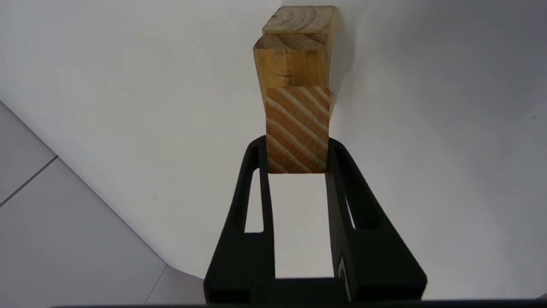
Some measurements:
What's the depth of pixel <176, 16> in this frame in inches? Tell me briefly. Pixel <176, 16> has a depth from the camera of 6.5 in.
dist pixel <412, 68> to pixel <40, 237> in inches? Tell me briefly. Straight-line distance, pixel <412, 68> to pixel <40, 237>: 20.6 in.
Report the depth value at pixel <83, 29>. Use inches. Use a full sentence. As far as I can tell, pixel <83, 29> is 7.9 in from the camera.
